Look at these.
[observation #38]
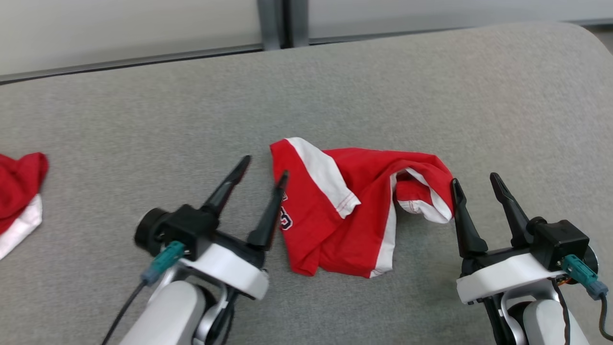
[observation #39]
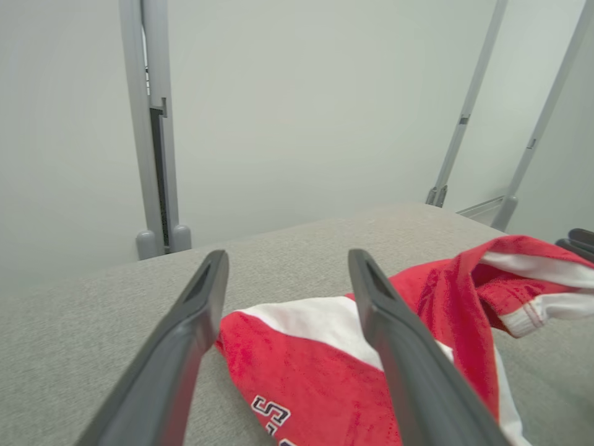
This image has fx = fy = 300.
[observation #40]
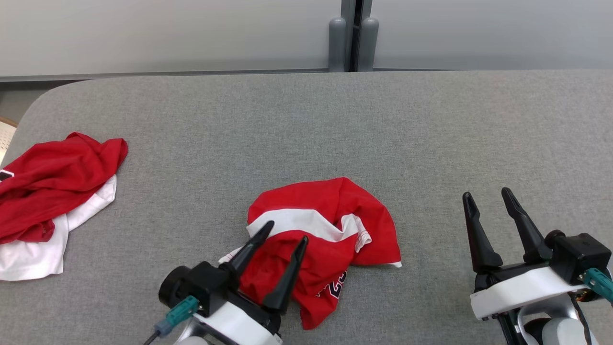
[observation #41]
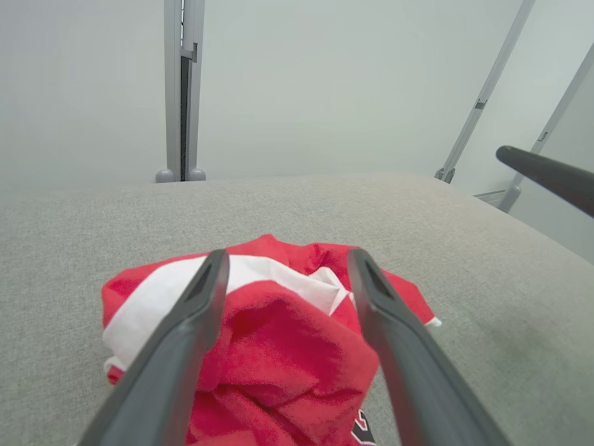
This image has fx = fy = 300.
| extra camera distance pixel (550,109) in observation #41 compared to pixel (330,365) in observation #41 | 0.978 metres |
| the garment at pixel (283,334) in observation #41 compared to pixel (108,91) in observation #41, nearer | the garment at pixel (283,334) in observation #41 |
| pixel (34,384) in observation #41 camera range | 0.155 metres |
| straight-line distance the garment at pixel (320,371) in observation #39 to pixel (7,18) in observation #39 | 0.595 metres |
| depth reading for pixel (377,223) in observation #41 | 0.393 metres |
